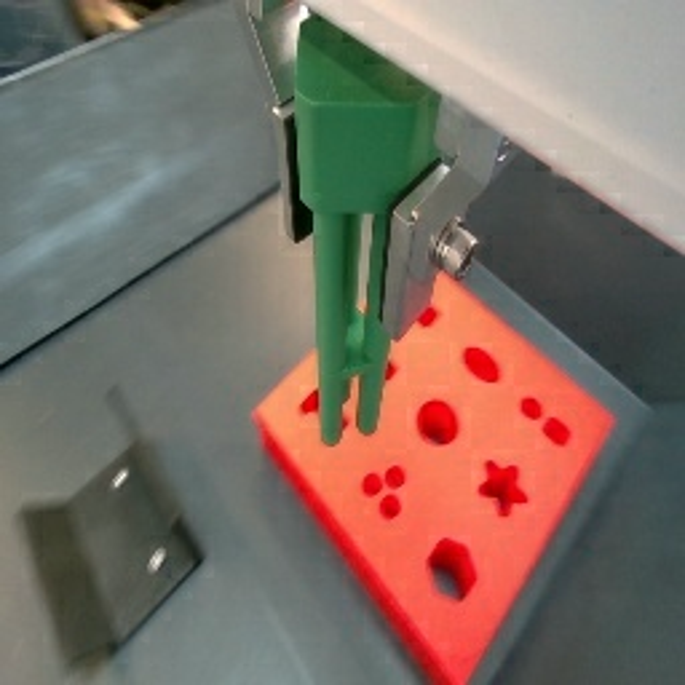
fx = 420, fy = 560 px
### Measure the straight-line distance from point (469,485) to point (183,375). (Unit: m) No need to be exact. Number only.
0.31

### Quick one: depth of point (469,485) (m)? No need to be exact. Number only.
0.34

### How much distance separates the camera from point (185,207) (m)? No need to be exact. Number only.
0.55

### If I drew a straight line from point (185,207) to point (627,287), how long would it be (m)? No need to be exact. Number only.
0.52

### How far is point (62,234) located from point (180,284) (m)? No need to be exact. Number only.
0.14

### Depth of point (62,234) from the viewer (m)? No need to be exact. Number only.
0.49

### I'd like the distance from the camera to point (180,284). (Unit: m) No need to be exact. Number only.
0.52

